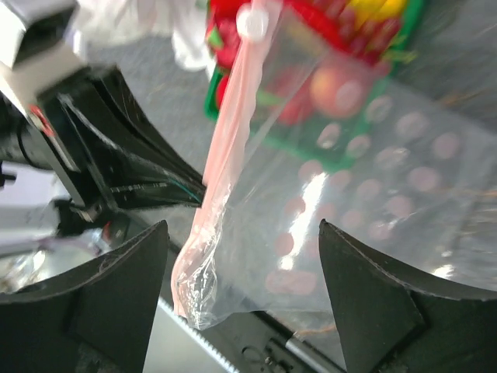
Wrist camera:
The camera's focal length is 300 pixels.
Operator: Is the bag seen at (345,148) less than 0.47 m from where the fingers end? Answer yes or no.
Robot: Yes.
